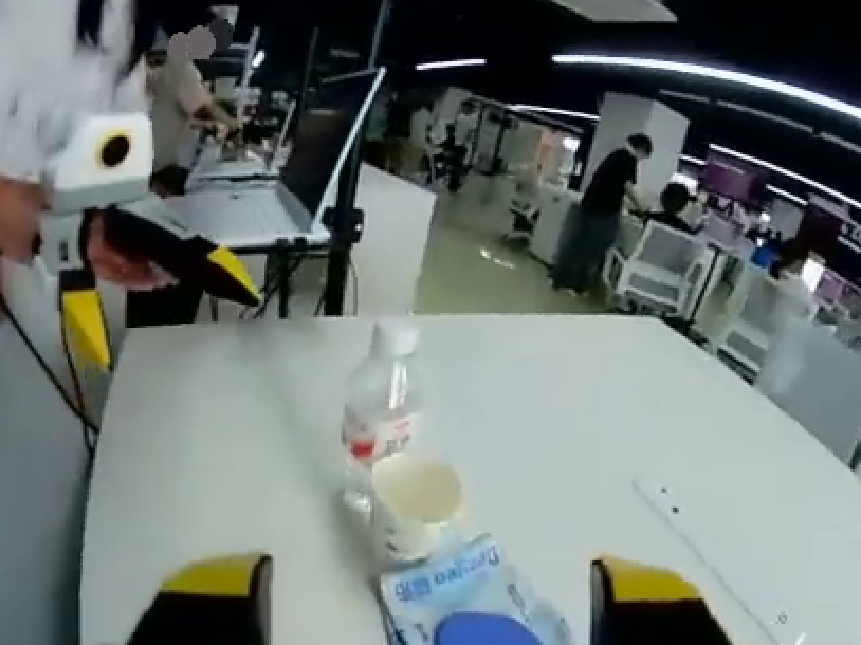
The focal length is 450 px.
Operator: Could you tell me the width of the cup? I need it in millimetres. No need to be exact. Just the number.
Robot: 62
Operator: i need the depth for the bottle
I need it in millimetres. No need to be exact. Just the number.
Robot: 328
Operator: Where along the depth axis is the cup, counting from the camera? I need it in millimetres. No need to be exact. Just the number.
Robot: 311
